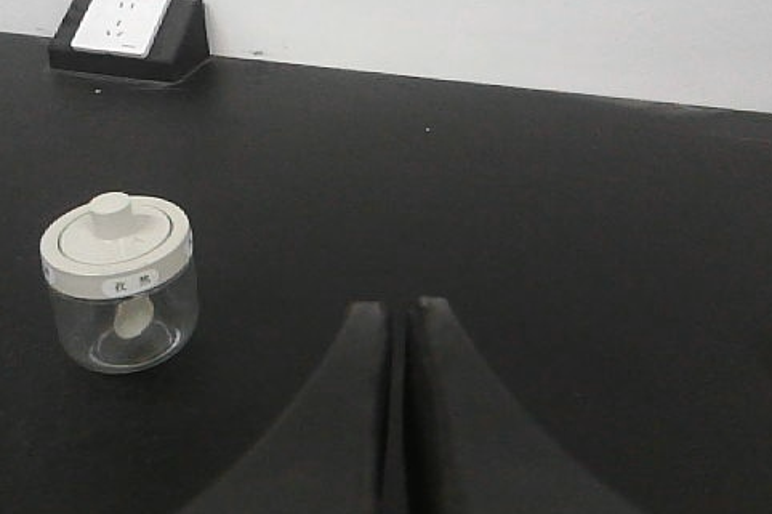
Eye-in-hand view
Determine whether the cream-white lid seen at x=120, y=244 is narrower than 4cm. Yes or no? No
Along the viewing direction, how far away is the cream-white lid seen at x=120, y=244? From the lens, the cream-white lid seen at x=120, y=244 is about 0.438m away.
